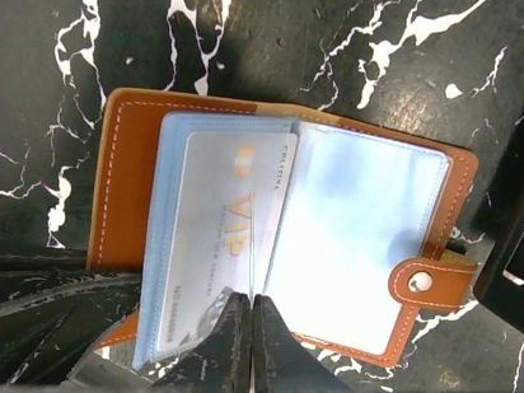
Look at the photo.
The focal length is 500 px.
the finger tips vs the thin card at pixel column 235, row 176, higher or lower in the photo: lower
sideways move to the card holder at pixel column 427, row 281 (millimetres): right by 69
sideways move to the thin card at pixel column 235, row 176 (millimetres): left by 6
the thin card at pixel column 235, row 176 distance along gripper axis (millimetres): 48
